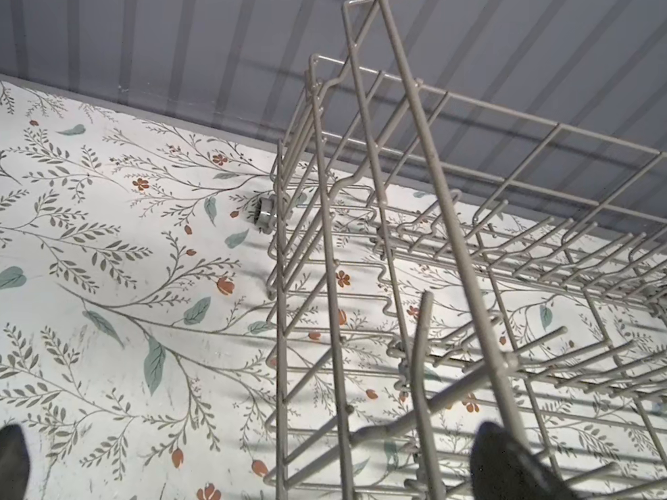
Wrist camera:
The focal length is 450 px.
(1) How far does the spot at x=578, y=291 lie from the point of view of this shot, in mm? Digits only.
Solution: 584
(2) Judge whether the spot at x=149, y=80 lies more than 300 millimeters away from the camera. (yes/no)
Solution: yes
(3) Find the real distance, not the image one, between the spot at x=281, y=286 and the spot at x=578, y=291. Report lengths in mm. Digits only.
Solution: 407
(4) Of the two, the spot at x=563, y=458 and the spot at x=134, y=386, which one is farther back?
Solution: spot at x=563, y=458
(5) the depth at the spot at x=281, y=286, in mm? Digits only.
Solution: 315
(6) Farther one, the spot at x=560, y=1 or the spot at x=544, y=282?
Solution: spot at x=544, y=282
